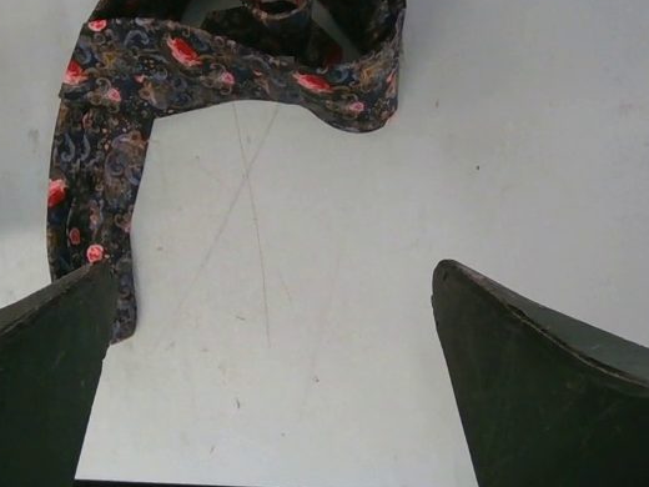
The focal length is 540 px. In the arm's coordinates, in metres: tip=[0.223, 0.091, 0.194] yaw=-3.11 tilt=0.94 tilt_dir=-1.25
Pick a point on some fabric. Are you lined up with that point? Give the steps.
Fabric: pixel (154, 68)
Going straight down, the gripper lands at: (387, 239)
Offset right in the picture: about -0.135 m
Offset up in the picture: about 0.106 m
Picture right, in the arm's axes = (cos(yaw), sin(yaw)) = (cos(-3.11), sin(-3.11)) = (-1.000, -0.032)
Picture up, in the arm's axes = (-sin(yaw), cos(yaw)) = (0.032, -1.000)
Move = offset right * picture right + offset up * picture up = -0.135 * (-1.000, -0.032) + 0.106 * (0.032, -1.000) = (0.138, -0.102) m
New position = tip + move = (0.223, 0.091) + (0.138, -0.102) = (0.361, -0.011) m
Length of the move = sqrt(0.138^2 + (-0.102)^2) = 0.172 m
Lined up (within 0.02 m)? 0.172 >= 0.02, so no
